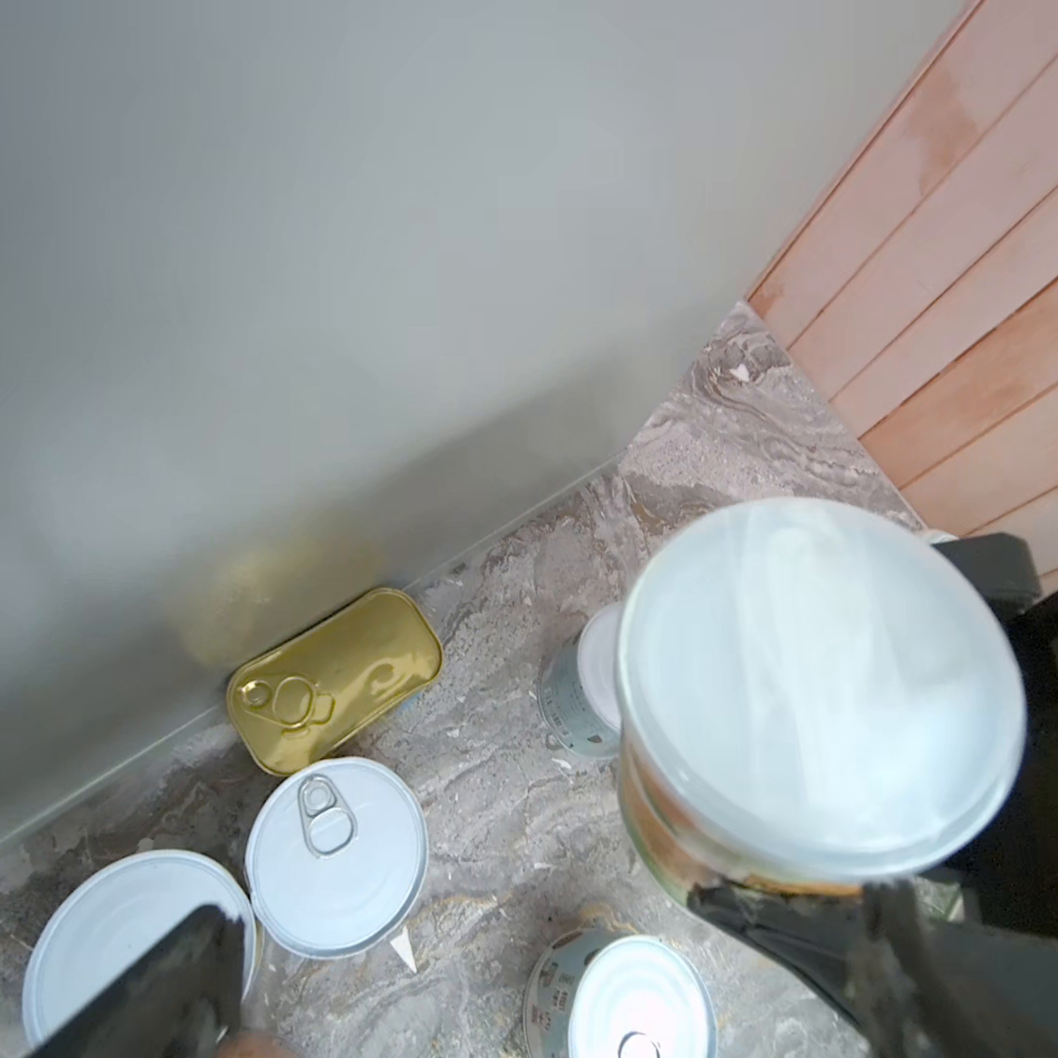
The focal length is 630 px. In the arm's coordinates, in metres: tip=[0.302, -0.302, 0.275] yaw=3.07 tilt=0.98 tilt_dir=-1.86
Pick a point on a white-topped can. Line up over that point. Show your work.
White-topped can: at (337, 842)
Spot straight below the gripper: (386, 929)
Error right in the image ≈ -0.024 m
Error up in the image ≈ 0.031 m
Image right, in the arm's axes = (cos(yaw), sin(yaw)) = (cos(3.07), sin(3.07)) = (-0.997, 0.072)
Image up, in the arm's axes = (-sin(yaw), cos(yaw)) = (-0.072, -0.997)
Move = error right × image right + error up × image up = -0.024 × (-0.997, 0.072) + 0.031 × (-0.072, -0.997) = (0.022, -0.033) m
Goal = tip + move = (0.302, -0.302) + (0.022, -0.033) = (0.324, -0.335) m
Length of the move = √(0.022² + (-0.033)²) = 0.040 m
Already lined up (within 0.02 m)? 0.040 ≥ 0.02, so no
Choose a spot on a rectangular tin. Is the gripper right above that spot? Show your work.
Rectangular tin: at (331, 679)
Spot straight below the gripper: (386, 929)
Error right in the image ≈ -0.035 m
Error up in the image ≈ 0.102 m
Image right, in the arm's axes = (cos(yaw), sin(yaw)) = (cos(3.07), sin(3.07)) = (-0.997, 0.072)
Image up, in the arm's axes = (-sin(yaw), cos(yaw)) = (-0.072, -0.997)
Move = error right × image right + error up × image up = -0.035 × (-0.997, 0.072) + 0.102 × (-0.072, -0.997) = (0.028, -0.104) m
Goal = tip + move = (0.302, -0.302) + (0.028, -0.104) = (0.330, -0.406) m
Length of the move = √(0.028² + (-0.104)²) = 0.108 m
Lined up (within 0.02 m)? 0.108 ≥ 0.02, so no
